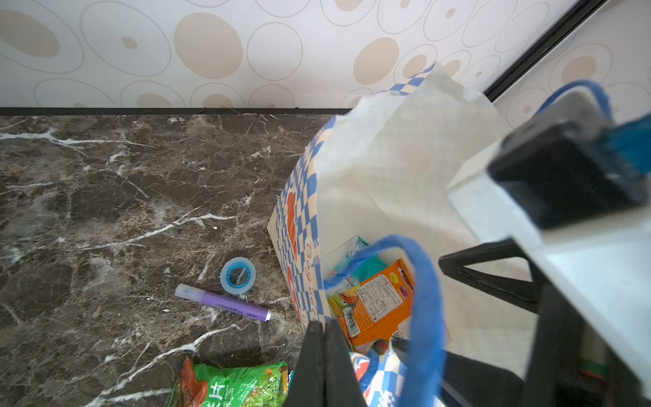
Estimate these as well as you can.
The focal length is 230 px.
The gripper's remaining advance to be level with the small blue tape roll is 7.9 in.
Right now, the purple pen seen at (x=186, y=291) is 11.7 in from the gripper tips.
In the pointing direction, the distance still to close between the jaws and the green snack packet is 3.2 in.
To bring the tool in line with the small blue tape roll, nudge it left.
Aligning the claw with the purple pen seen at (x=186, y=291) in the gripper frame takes 7.4 in left and 6.1 in down.
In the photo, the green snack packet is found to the left of the gripper.
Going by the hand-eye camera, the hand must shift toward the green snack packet down.
